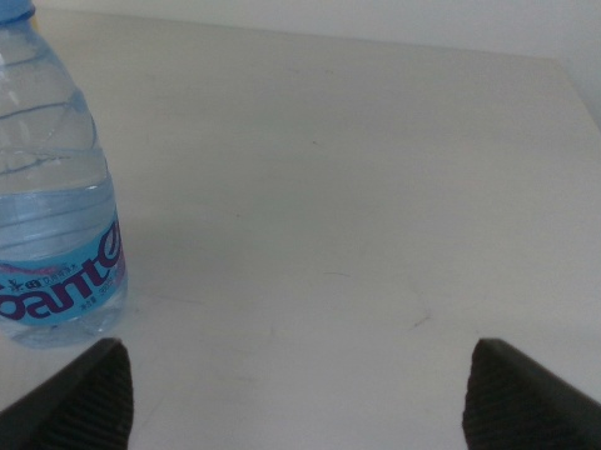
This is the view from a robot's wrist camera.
Q: Is the bottle @ (24,170) on the left or right of the gripper as seen in the photo?
A: left
Q: How far forward along the gripper's axis does the bottle @ (24,170) sit relative to the gripper's fingertips?
A: 10.1 cm
